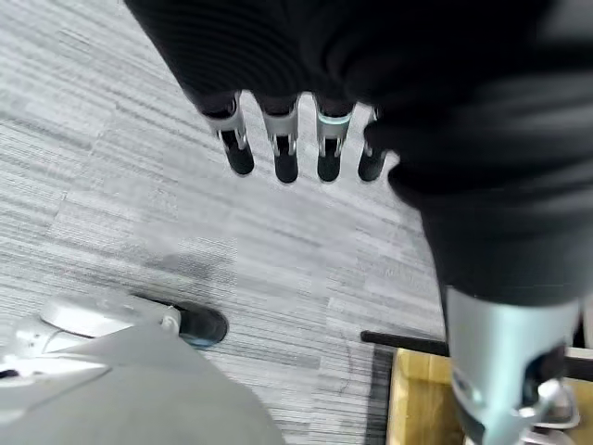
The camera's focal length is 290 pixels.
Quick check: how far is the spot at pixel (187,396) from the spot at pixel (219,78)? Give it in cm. 11.8
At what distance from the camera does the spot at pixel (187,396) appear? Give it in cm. 12.0
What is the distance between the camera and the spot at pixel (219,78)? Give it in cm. 7.3
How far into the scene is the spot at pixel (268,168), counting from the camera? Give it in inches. 24.3
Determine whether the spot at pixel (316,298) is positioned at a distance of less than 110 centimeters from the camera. yes
